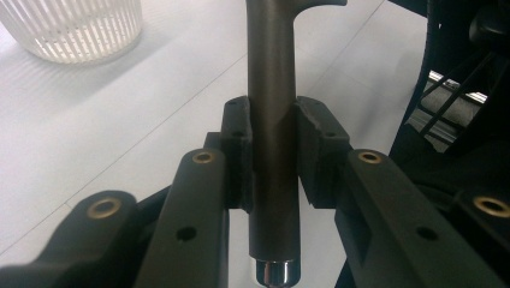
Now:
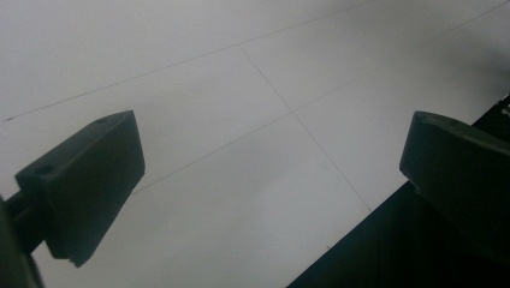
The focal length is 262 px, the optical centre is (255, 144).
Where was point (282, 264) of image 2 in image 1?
out of view
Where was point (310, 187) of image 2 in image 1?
out of view
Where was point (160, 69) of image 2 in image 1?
out of view
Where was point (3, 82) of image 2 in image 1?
out of view
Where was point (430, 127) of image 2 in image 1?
on the gripper
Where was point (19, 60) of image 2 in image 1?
out of view
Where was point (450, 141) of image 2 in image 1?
on the gripper
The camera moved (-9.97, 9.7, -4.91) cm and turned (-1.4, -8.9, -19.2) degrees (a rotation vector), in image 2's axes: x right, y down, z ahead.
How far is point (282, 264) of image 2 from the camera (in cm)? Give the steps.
In image 1: out of view, so can't triangulate
Estimated depth ≈ 17.9 cm
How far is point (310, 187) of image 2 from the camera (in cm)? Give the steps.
In image 1: out of view, so can't triangulate
Estimated depth ≈ 21.0 cm
